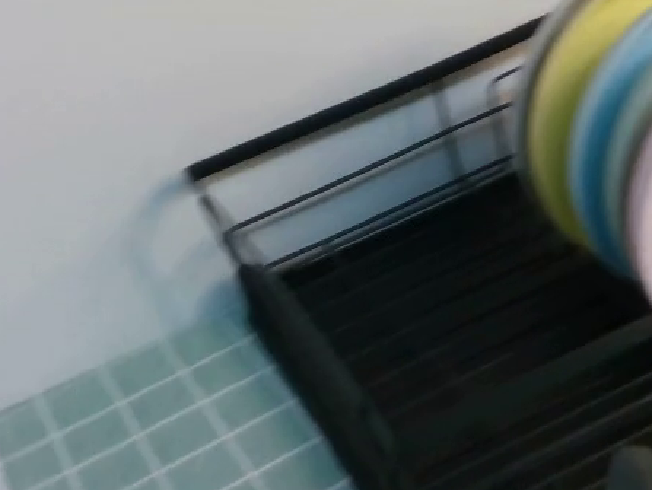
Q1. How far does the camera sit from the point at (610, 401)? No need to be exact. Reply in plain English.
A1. Somewhere near 51 cm.

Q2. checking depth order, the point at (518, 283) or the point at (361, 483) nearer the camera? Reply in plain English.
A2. That's the point at (361, 483).

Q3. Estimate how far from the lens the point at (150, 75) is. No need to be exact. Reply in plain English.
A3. 60 cm.

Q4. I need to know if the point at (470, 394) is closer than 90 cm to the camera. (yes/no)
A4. Yes.

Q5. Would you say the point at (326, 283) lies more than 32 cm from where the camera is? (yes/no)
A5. Yes.

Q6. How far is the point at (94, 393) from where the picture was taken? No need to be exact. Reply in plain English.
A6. Its depth is about 68 cm.

